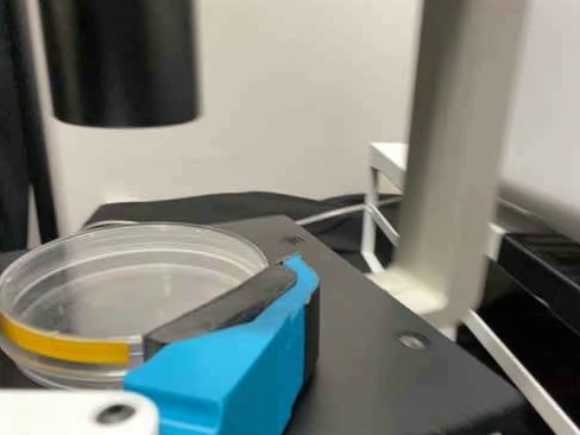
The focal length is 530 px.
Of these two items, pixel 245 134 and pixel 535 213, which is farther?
pixel 245 134

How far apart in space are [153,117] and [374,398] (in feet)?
0.346

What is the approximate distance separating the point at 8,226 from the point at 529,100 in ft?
2.577

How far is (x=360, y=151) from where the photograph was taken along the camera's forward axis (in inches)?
39.15

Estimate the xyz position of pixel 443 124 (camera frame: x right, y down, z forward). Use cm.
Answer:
(6.6, -4.0, 22.8)

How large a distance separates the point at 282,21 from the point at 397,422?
2.721 ft

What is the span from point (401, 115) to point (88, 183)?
56.8 cm

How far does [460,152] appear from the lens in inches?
8.79

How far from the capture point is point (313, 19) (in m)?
0.896

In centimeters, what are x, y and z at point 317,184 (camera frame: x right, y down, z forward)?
(5.2, -6.1, 100.4)

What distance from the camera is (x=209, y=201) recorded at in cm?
96.0

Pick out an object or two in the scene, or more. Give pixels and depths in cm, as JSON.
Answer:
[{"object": "microscope stage", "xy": [391, 397], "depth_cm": 16.3}]

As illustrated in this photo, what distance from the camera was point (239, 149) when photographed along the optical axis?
0.955m

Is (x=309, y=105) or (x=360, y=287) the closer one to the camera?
(x=360, y=287)

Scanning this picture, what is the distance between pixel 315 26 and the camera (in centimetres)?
90.1

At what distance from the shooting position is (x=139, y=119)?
0.487 feet

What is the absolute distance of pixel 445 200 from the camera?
23.6cm
